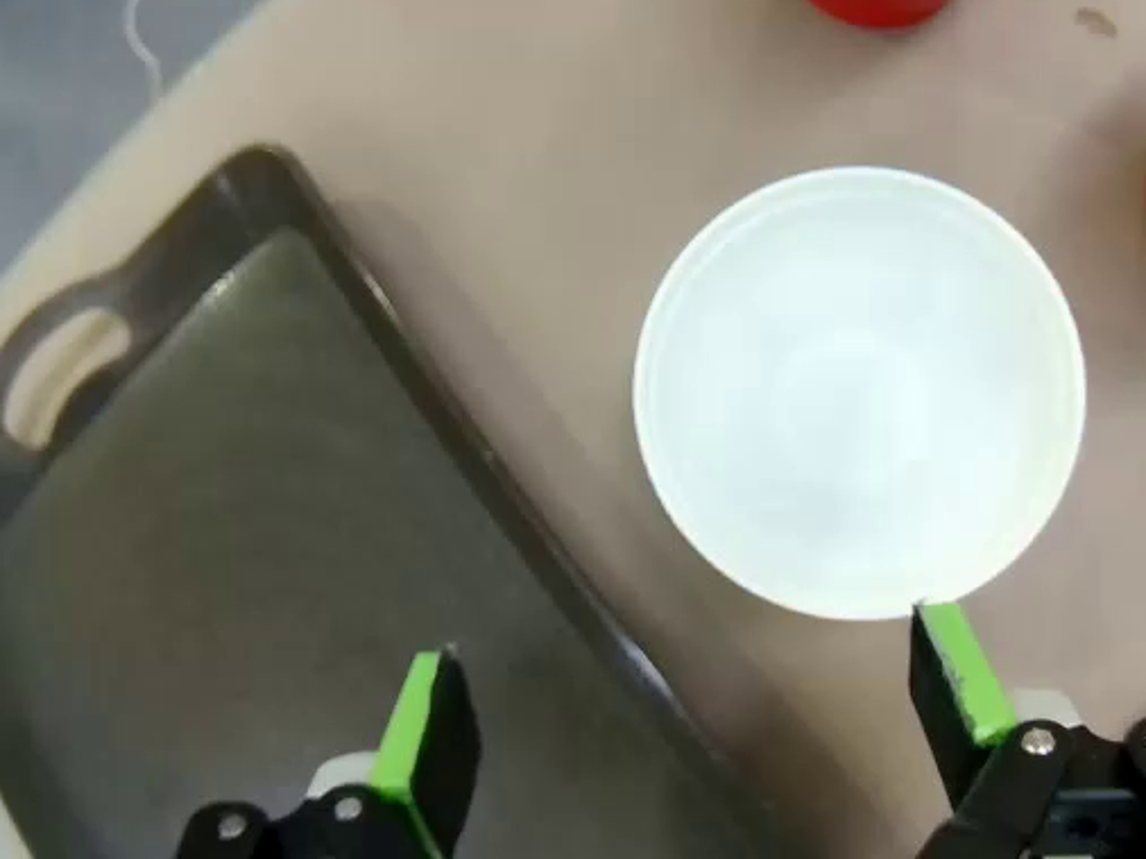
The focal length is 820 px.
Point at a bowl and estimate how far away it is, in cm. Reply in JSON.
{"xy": [859, 386], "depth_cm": 21.9}
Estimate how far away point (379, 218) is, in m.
0.281
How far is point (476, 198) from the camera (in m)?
0.276
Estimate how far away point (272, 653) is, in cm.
24.7
